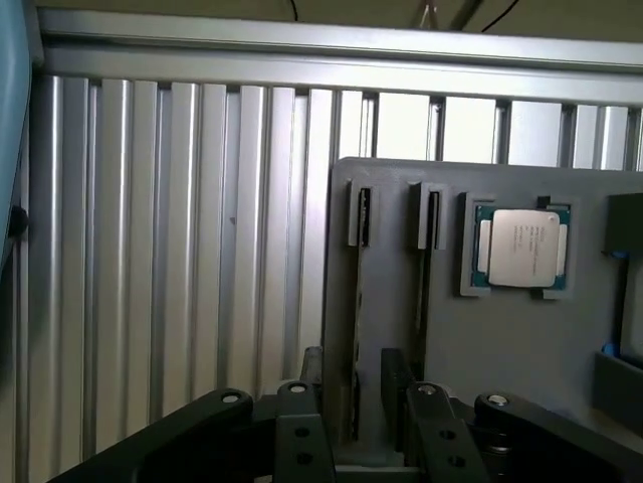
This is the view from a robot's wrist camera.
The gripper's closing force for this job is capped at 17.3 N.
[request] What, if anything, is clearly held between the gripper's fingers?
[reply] Nothing is clearly held between the gripper's fingers.
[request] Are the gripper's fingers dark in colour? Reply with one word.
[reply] Yes
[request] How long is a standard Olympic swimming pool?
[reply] 50 metres
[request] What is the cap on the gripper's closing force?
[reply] 17.3 N
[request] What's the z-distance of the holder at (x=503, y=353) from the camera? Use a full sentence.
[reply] The holder at (x=503, y=353) lies at roughly 9.1 inches from the camera.
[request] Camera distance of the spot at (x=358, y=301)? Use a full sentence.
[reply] From the lens, the spot at (x=358, y=301) is about 8.7 inches away.
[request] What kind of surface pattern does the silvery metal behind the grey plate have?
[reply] It has parallel ridges and grooves running up and down.
